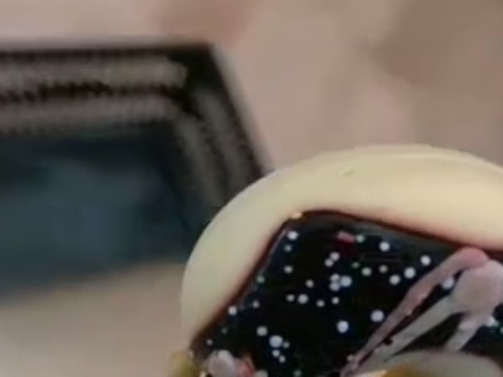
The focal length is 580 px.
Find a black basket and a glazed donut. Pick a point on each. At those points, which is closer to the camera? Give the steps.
Black basket: pixel (85, 155), depth ≈ 31.0 cm
Glazed donut: pixel (397, 277), depth ≈ 8.6 cm
Compare the depths: 8.6 < 31.0
Closer: glazed donut
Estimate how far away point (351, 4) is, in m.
0.445
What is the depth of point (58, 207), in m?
0.294
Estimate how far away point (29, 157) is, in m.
0.294
